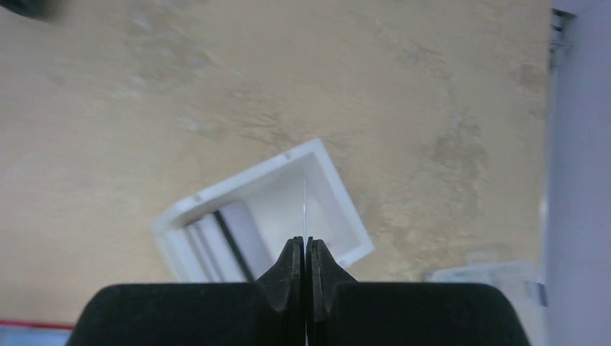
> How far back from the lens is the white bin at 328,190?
Depth: 357 millimetres.
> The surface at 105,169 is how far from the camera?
Its depth is about 327 millimetres.
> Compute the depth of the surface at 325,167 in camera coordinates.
342 millimetres or so.
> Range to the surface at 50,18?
334 millimetres from the camera.
